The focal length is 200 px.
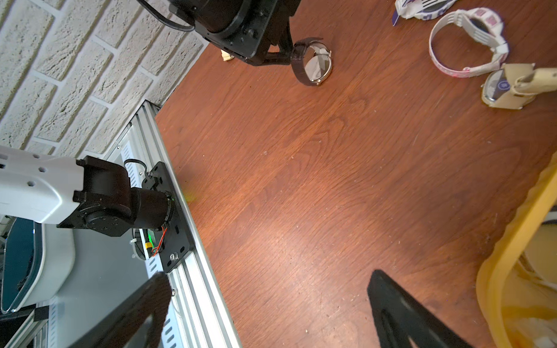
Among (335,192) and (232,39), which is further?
(335,192)

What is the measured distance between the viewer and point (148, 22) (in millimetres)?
409

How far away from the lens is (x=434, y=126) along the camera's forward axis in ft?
0.688

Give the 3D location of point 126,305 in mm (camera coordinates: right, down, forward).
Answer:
(-51, 40, 66)

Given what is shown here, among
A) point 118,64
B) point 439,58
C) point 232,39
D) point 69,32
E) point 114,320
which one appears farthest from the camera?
point 118,64

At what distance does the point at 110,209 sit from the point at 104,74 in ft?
1.109

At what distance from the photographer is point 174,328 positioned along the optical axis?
0.990 ft

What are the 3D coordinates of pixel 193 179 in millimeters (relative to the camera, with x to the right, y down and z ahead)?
(-155, 10, 361)

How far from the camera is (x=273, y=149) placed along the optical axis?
0.298 metres

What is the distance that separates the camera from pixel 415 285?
18.9 cm

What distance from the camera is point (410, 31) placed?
0.792 ft

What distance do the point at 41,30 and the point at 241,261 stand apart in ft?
1.659

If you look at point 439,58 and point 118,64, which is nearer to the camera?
point 439,58

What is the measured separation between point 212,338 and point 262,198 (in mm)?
188

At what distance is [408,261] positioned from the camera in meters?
0.195

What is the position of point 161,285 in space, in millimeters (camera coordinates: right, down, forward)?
(-48, 42, 82)

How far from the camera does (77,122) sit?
0.457 m

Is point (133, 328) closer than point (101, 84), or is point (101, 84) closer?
point (133, 328)

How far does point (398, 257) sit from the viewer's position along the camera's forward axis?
0.655ft

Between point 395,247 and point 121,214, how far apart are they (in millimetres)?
340

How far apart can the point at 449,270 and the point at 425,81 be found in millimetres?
177

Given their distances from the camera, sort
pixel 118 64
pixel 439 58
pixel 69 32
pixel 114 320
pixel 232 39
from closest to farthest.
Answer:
pixel 114 320
pixel 232 39
pixel 439 58
pixel 69 32
pixel 118 64

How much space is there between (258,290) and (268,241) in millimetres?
58
